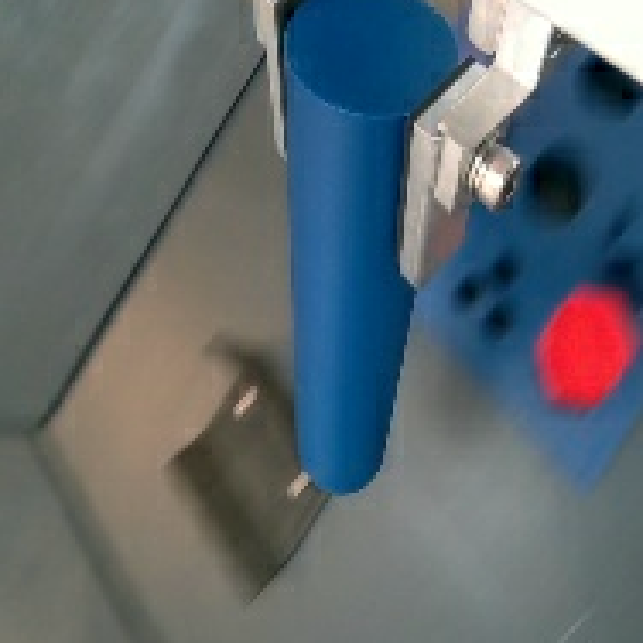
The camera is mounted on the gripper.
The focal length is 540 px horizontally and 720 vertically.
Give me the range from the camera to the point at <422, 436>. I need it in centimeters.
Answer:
43.5
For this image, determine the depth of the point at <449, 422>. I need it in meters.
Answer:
0.428
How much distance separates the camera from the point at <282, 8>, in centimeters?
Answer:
13.2
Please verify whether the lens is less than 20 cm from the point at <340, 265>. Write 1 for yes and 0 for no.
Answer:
1
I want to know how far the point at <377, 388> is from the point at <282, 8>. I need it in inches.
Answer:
4.0
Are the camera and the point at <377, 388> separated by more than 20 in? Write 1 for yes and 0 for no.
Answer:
0
